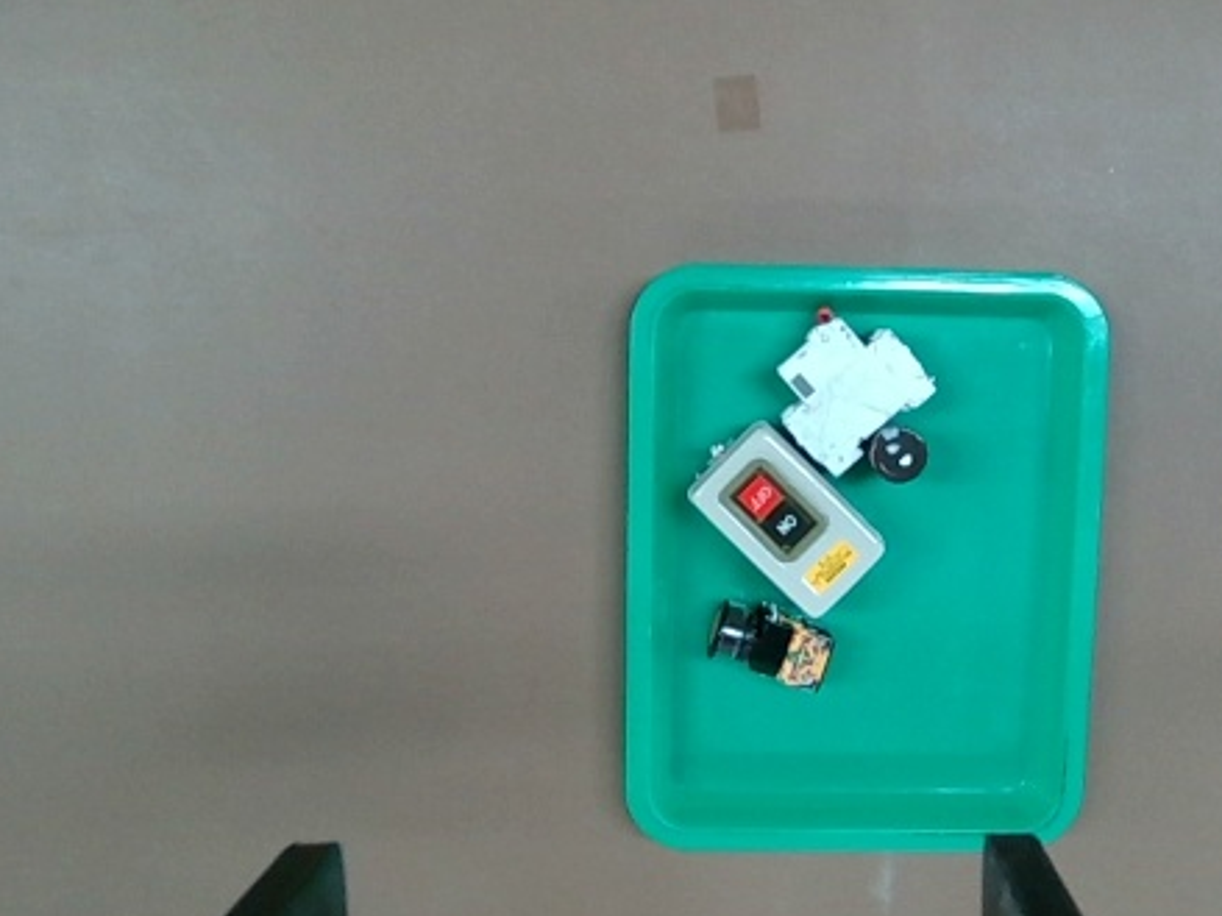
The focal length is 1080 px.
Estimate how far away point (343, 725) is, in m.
0.628
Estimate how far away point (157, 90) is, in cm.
58.6
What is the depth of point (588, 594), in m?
0.625
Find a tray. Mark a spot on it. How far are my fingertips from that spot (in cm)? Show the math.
Where the fingertips would meet: at (670, 860), depth ≈ 16.4 cm
Tray: at (942, 739), depth ≈ 63.9 cm
Forward = object depth - fingertip depth = 63.9 - 16.4 = 47.5 cm
Right of the fingertips ≈ 13.1 cm
Down from the fingertips ≈ 10.8 cm
Straight-line distance = √(forward² + right² + down²) = √(47.5² + 13.1² + 10.8²) = 50.4 cm
